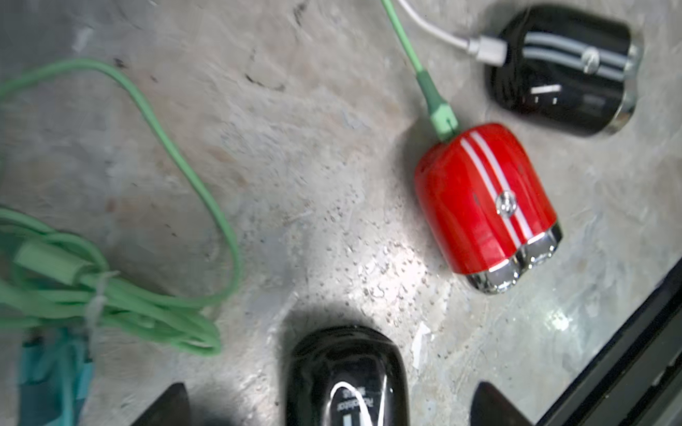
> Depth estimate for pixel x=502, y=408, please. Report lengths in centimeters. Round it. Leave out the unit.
8
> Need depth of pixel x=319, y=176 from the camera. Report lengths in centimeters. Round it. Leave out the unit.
17
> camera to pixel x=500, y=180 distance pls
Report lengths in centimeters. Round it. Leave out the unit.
16
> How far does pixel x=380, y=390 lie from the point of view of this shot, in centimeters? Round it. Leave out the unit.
15
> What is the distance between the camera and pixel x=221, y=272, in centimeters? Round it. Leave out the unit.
16
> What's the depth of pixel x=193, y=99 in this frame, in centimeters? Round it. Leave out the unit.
15
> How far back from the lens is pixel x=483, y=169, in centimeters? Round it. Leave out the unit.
16
